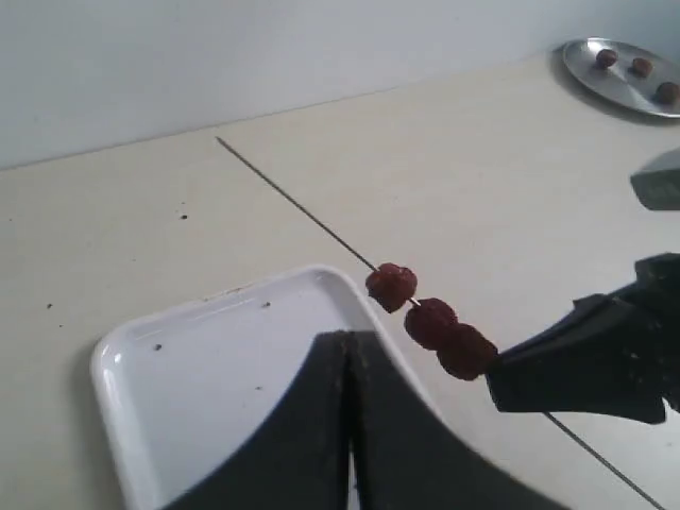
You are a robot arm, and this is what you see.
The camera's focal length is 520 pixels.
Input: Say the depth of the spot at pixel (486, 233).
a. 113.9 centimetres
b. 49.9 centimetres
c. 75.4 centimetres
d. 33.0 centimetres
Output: b
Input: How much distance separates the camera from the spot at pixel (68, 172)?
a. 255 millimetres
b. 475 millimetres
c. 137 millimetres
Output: b
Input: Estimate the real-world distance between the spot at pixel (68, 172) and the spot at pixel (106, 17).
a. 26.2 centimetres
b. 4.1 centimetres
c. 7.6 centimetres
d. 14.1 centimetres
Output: d
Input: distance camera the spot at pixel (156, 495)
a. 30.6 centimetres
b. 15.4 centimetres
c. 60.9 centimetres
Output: a
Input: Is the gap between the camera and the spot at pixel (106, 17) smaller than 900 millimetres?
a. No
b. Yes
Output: b
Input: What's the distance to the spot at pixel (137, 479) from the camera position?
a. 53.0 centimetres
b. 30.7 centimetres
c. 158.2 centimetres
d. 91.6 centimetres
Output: b
